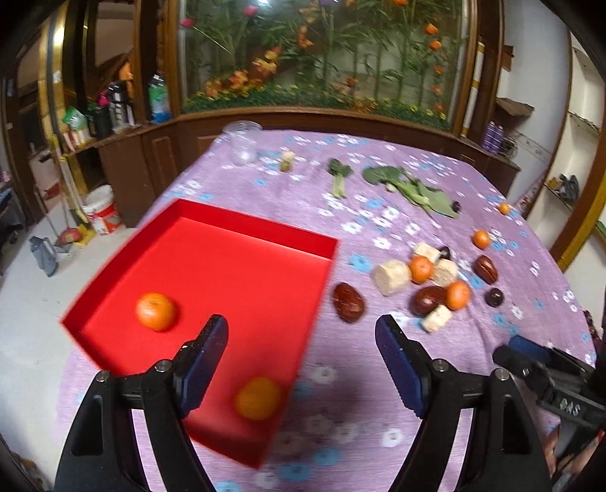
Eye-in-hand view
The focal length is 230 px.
nearer to lens (the point at (271,440) / the point at (489,252)) = point at (271,440)
nearer to lens (the point at (135,323) / the point at (431,246)) = point at (135,323)
nearer to lens (the point at (285,63) / the point at (432,324)) = point at (432,324)
